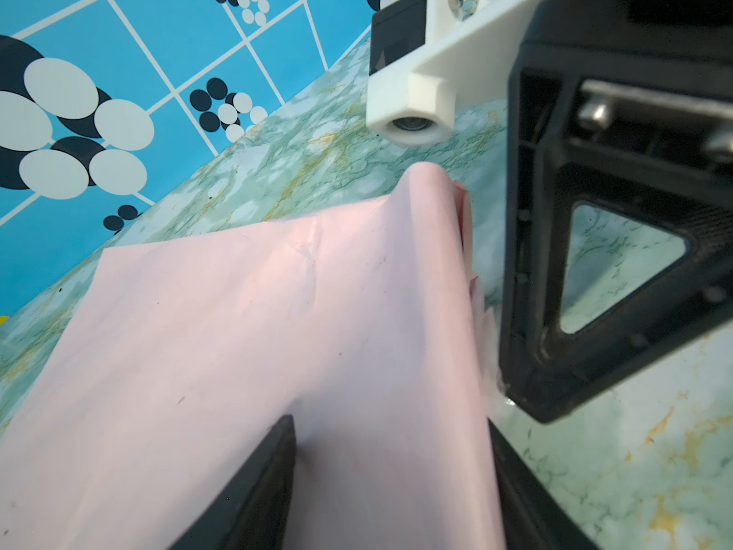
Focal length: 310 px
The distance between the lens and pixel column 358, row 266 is 0.12 m.
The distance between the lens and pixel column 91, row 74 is 0.34 m.
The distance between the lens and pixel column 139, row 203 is 0.43 m.
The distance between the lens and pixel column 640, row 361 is 0.07 m.
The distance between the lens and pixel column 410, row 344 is 0.09 m.
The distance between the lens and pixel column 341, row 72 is 0.40 m.
